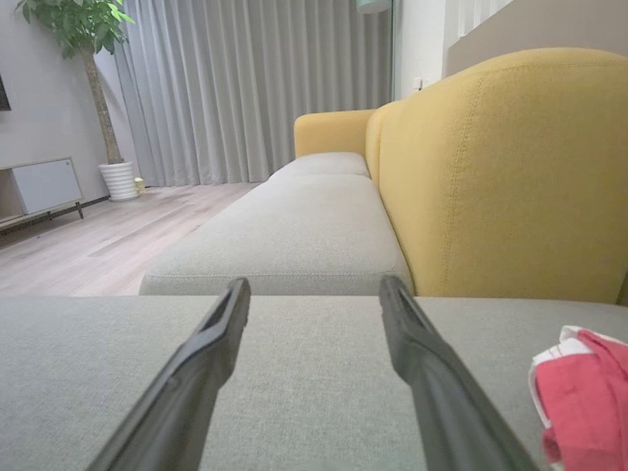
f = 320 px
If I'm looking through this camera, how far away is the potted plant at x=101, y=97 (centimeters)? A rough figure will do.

311 centimeters from the camera.

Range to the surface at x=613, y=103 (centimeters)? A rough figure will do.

Estimated at 42 centimeters.

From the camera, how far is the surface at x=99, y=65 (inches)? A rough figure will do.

Its depth is about 130 inches.

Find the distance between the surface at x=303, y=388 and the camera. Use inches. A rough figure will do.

The surface at x=303, y=388 sits about 10 inches away.

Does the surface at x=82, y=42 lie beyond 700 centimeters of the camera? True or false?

False

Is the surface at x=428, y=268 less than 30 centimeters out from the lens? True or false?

False

